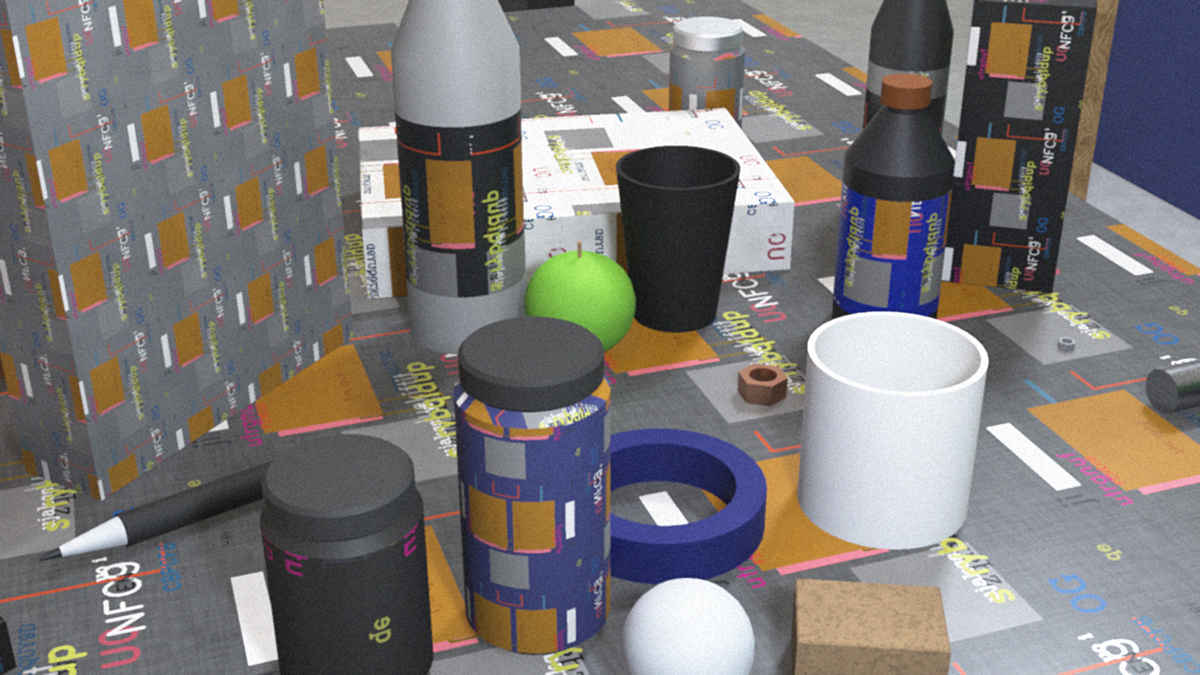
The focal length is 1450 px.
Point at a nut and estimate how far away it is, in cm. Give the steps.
Location: (762, 384)
Opposite edges: (738, 381), (786, 387)
Span in pixels = sqrt((786 - 738)^2 + (387 - 381)^2) = 48 px
Physical span: about 2.9 cm
Depth = focal length * physical span / span in pixels = 1450 * 2.9 / 48 = 87.6 cm
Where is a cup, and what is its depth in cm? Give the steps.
Location: (677, 232)
Opposite edges: (678, 145), (678, 332)
Span in pixels = 332 - 145 = 187 px
Physical span: about 12.3 cm
Depth = focal length * physical span / span in pixels = 1450 * 12.3 / 187 = 95.4 cm
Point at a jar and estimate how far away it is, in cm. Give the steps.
Location: (347, 559)
Opposite edges: (265, 562), (426, 551)
Span in pixels = sqrt((426 - 265)^2 + (562 - 551)^2) = 161 px
Physical span: about 6.6 cm
Depth = focal length * physical span / span in pixels = 1450 * 6.6 / 161 = 59.4 cm
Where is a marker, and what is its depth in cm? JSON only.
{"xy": [169, 513], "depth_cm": 73.3}
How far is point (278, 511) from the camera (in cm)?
58.1
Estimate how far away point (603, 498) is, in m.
0.634
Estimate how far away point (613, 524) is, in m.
0.706
